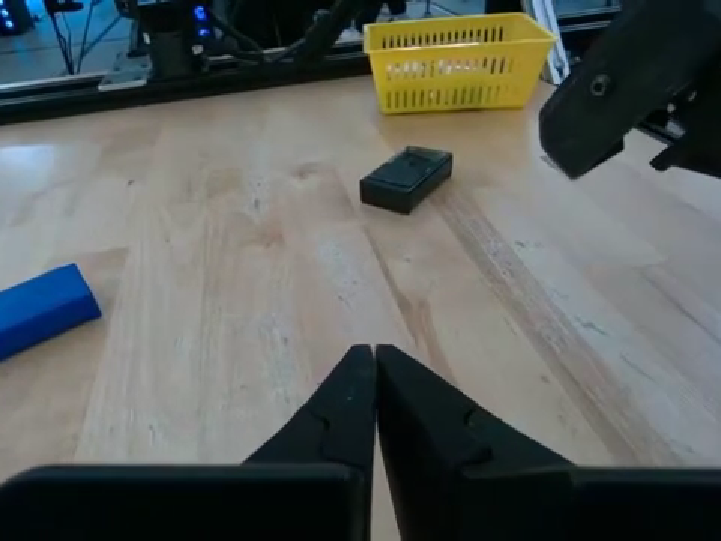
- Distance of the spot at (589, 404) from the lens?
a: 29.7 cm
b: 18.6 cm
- b
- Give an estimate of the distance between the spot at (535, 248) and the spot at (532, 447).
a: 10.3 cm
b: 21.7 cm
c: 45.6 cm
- b
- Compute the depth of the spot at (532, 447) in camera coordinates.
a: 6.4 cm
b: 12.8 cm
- a
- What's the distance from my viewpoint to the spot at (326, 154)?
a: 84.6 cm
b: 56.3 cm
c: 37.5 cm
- c
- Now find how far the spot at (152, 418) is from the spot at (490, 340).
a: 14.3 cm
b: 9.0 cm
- a
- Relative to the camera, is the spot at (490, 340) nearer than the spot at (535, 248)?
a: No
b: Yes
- b
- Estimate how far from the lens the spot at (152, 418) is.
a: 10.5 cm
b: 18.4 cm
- b
